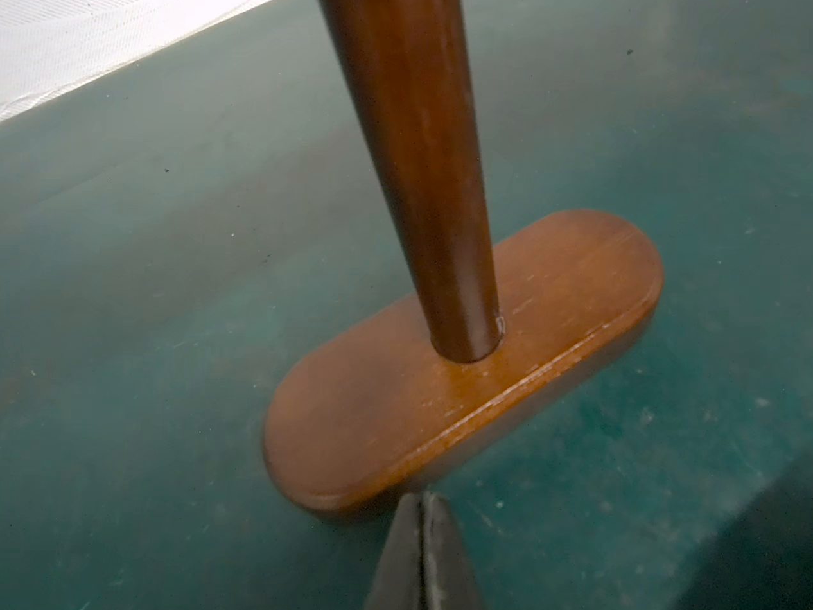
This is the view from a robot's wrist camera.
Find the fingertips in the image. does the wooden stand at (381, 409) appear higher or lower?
In the image, the wooden stand at (381, 409) appears higher than the fingertips.
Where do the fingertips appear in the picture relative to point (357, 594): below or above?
In the picture, the fingertips are above point (357, 594).
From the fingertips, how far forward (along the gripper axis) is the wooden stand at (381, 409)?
0.024 m in the pointing direction.
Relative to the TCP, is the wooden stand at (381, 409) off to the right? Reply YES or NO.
NO
